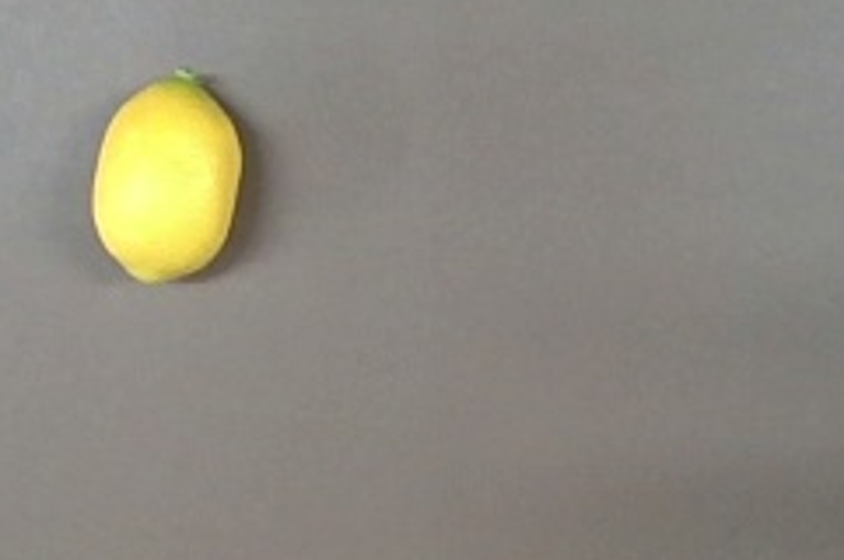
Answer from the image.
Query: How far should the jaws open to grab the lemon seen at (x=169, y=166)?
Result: 5.8cm
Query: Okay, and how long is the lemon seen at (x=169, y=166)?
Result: 9.3cm
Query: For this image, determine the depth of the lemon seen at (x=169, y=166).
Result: 57.3cm
